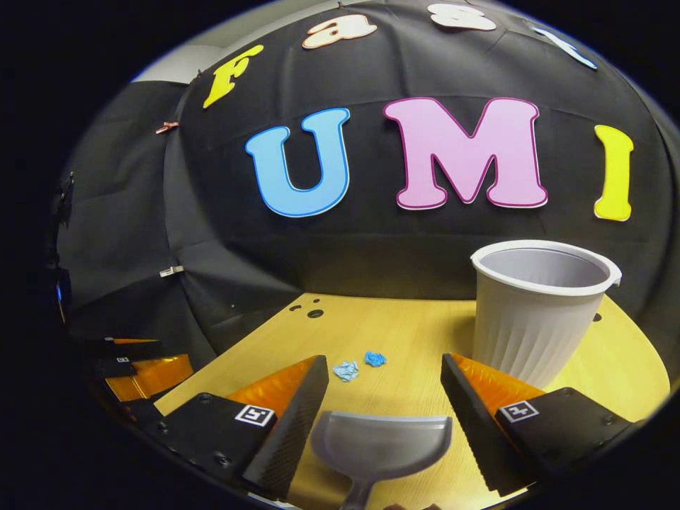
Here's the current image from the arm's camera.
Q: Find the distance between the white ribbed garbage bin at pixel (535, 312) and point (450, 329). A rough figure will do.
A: approx. 32 centimeters
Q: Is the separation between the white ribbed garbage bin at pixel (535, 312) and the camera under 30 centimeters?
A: yes
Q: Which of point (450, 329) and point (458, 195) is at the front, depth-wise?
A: point (458, 195)
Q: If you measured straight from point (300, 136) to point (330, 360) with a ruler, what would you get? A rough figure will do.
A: approx. 57 centimeters
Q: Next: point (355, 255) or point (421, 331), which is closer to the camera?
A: point (421, 331)
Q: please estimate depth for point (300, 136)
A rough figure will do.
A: approx. 46 centimeters
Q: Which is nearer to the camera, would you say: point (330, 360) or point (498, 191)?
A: point (498, 191)
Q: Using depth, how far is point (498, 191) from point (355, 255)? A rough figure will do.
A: approx. 37 centimeters
